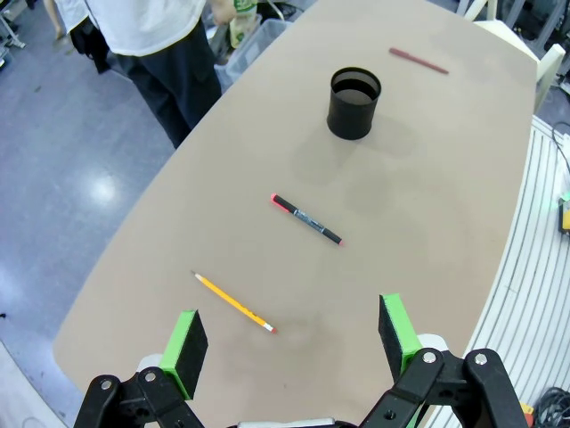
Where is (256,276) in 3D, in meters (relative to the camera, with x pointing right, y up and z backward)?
(-0.046, -0.085, -0.488)

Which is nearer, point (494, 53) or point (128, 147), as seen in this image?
point (494, 53)

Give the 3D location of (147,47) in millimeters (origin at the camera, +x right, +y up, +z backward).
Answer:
(-419, 518, -810)

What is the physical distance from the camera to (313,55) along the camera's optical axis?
2.068ft

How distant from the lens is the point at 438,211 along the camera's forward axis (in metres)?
0.503

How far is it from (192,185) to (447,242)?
0.443 m

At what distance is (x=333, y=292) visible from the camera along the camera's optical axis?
0.473m

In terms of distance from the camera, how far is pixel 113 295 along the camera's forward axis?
490mm

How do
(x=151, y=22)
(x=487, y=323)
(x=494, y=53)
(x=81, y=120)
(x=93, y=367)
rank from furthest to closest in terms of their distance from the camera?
(x=81, y=120), (x=151, y=22), (x=494, y=53), (x=487, y=323), (x=93, y=367)

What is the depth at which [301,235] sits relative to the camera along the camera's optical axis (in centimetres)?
50.5

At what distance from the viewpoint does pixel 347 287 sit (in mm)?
474

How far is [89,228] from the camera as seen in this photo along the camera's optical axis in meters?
1.584

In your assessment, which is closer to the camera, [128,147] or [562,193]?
[562,193]

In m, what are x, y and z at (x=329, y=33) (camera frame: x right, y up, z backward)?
(0.096, 0.430, -0.654)

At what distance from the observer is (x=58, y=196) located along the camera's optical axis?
1673mm

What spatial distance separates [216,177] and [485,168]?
0.496m

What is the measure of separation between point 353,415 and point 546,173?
763 millimetres

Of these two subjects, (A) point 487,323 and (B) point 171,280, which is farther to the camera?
(A) point 487,323

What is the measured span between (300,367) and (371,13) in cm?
79.5

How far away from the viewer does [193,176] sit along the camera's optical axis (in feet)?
1.811

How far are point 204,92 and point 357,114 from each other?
0.771 m

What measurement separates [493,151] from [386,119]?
8.95 inches

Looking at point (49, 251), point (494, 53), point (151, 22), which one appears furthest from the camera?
point (49, 251)
